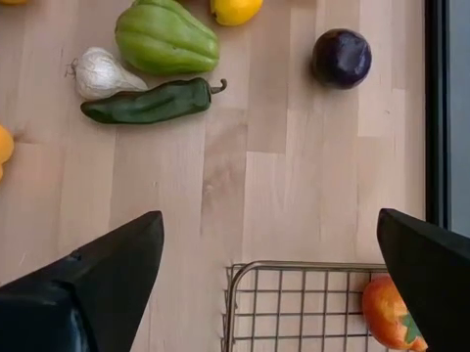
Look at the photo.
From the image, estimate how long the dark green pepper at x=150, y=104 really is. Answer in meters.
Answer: It's 0.140 m long.
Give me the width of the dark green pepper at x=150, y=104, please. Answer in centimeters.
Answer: It's about 3.3 cm across.
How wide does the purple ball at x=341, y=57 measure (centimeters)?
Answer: About 6.5 cm, judging by the image.
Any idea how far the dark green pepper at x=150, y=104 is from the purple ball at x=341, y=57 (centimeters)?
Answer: About 21.0 cm, straight-line.
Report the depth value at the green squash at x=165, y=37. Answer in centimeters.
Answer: 30.3 cm or so.
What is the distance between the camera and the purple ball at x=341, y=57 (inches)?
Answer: The purple ball at x=341, y=57 sits about 13.6 in away.
